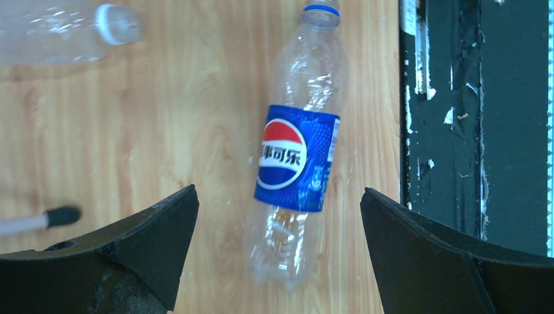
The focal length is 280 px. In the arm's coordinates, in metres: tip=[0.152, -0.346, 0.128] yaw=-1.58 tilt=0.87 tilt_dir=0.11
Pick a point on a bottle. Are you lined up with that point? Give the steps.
Bottle: at (308, 80)
Going straight down, the gripper lands at: (290, 181)
Offset right in the image ≈ 0.011 m
Offset up in the image ≈ 0.075 m
Image right, in the arm's axes = (cos(yaw), sin(yaw)) = (cos(-1.58), sin(-1.58)) = (-0.009, -1.000)
Image up, in the arm's axes = (-sin(yaw), cos(yaw)) = (1.000, -0.009)
Move = offset right · image right + offset up · image up = 0.011 · (-0.009, -1.000) + 0.075 · (1.000, -0.009) = (0.075, -0.012) m
New position = tip + move = (0.152, -0.346) + (0.075, -0.012) = (0.227, -0.358) m
Length of the move = √(0.075² + (-0.012)²) = 0.076 m
Lined up (within 0.02 m)? 0.076 ≥ 0.02, so no
